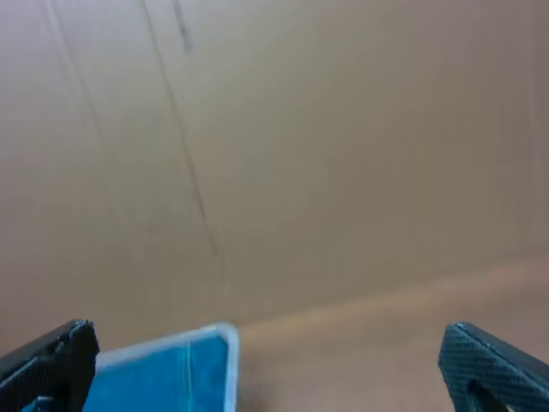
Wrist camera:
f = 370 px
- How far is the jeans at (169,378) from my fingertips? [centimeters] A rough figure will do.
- 39 cm.
